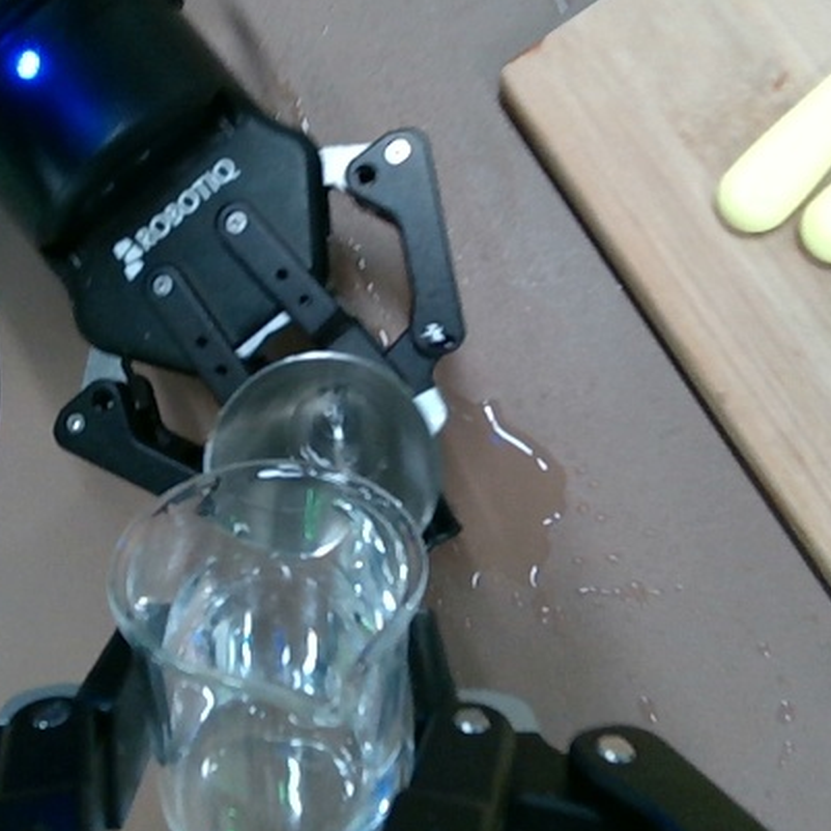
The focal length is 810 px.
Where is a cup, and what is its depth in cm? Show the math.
Pixel: (266, 589)
Edge pixels: (146, 657), (407, 657)
Size in the image = 407 − 146 = 261 px
Actual size ≈ 4.4 cm
Depth = focal length × actual size / size in the image = 810 × 4.4 / 261 = 13.7 cm
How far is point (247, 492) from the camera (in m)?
0.15
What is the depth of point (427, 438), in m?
0.18
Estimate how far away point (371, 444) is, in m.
0.18
